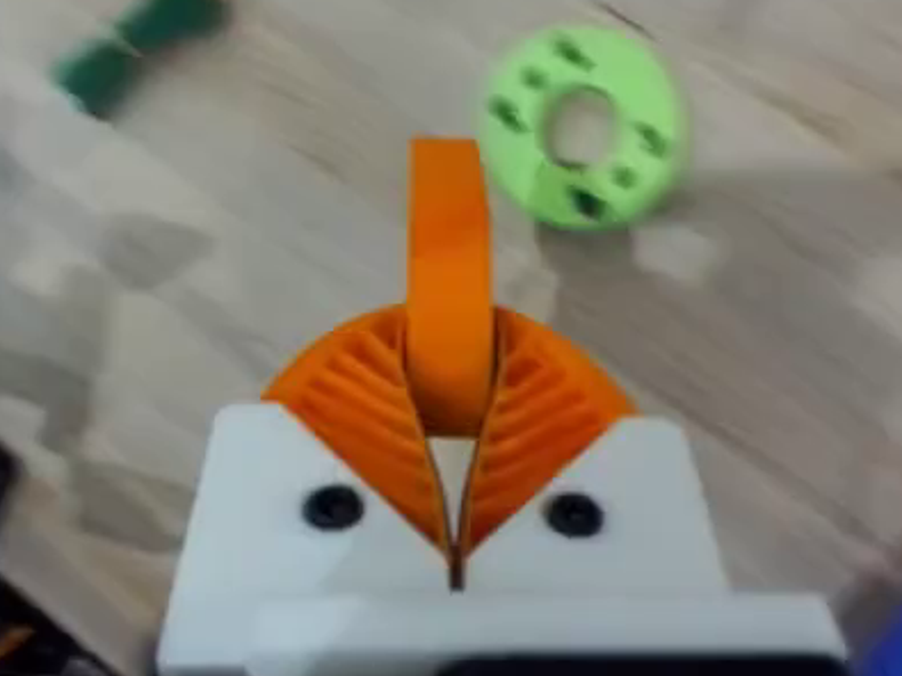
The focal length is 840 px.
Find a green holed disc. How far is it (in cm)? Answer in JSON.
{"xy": [578, 197], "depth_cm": 38.0}
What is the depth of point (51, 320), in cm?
47.0
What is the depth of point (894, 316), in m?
0.369
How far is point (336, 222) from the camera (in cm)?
42.4
